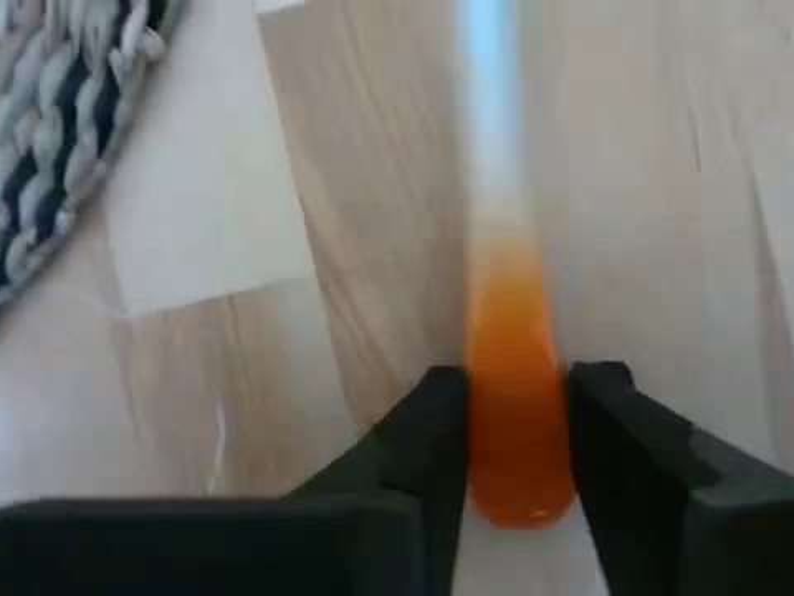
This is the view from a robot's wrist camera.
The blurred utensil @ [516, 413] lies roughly 18mm from the fingertips.
